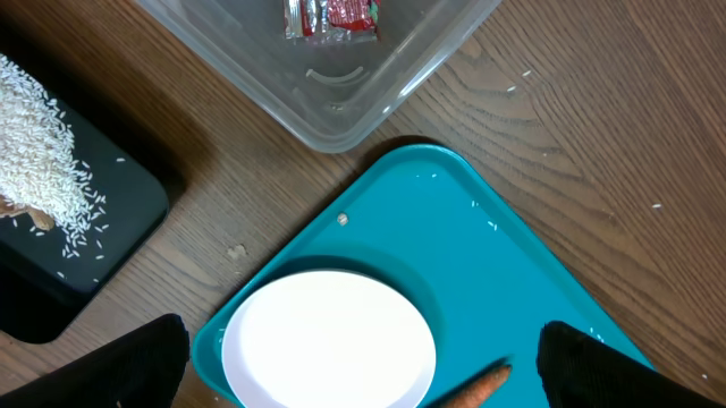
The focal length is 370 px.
> With respect to the black tray located at (43,298), does the carrot located at (490,381) appear down or up in the frame?
Down.
> is the carrot located at (490,381) left of your jaws? (yes/no)
No.
> In the picture, would the black tray located at (43,298) be moved right or left to get to the carrot located at (490,381)?
Right.
> Will the fingertips stop short of the carrot located at (490,381) if the gripper is pushed forward 310mm? (yes/no)
No.
